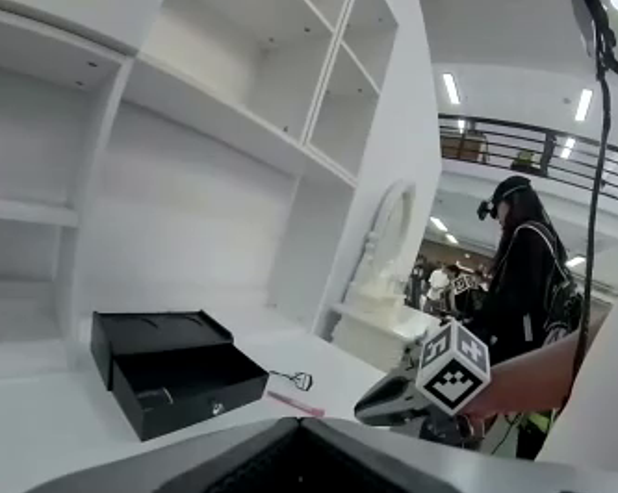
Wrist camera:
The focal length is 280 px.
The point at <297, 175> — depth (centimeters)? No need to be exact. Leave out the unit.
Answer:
95
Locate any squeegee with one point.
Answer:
Can't see any squeegee
